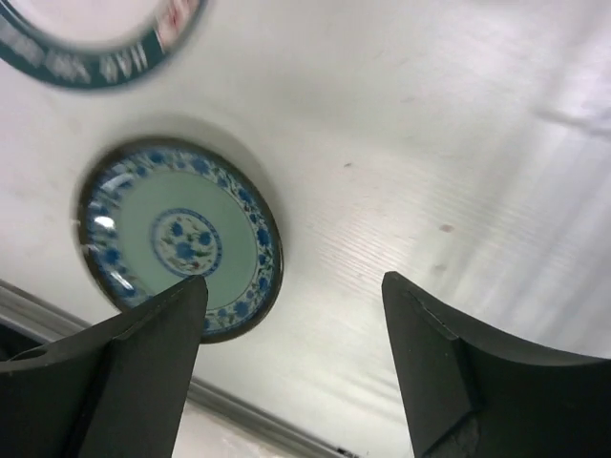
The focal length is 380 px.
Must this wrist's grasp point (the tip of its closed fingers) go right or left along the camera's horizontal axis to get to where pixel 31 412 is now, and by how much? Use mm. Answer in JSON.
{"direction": "left", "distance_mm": 36}

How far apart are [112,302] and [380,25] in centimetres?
26.4

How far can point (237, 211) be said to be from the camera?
247 millimetres

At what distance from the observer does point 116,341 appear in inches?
3.23

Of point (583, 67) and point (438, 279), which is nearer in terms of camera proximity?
point (583, 67)

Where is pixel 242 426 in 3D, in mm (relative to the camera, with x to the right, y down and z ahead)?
(-56, 171, 328)

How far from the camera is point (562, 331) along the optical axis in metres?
0.243

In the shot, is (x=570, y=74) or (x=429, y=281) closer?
(x=570, y=74)

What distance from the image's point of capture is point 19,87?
0.249m

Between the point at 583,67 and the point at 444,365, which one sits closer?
the point at 444,365

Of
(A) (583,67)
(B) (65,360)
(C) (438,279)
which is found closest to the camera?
(B) (65,360)

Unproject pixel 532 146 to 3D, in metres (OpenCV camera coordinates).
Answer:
(0.125, -0.047, 0.207)

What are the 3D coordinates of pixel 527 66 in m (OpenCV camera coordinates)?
(0.114, -0.086, 0.194)

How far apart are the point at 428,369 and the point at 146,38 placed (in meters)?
0.228

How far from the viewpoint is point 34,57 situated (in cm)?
22.8

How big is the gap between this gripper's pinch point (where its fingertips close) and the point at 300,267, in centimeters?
11.2

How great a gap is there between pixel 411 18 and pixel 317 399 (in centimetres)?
27.2

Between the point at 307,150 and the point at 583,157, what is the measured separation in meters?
0.154

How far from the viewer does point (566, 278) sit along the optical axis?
0.230 m

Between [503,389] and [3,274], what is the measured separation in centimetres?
38.6

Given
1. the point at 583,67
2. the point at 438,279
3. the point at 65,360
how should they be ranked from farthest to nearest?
the point at 438,279 → the point at 583,67 → the point at 65,360

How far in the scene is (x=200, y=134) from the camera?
239 millimetres

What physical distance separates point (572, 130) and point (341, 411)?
252mm

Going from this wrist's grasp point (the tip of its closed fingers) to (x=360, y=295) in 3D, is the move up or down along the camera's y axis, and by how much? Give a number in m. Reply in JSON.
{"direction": "down", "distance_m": 0.024}

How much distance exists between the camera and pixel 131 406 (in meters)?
0.086

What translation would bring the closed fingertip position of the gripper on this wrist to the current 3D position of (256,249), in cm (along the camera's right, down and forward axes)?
(-2.9, -0.7, 10.5)

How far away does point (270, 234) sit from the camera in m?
0.245
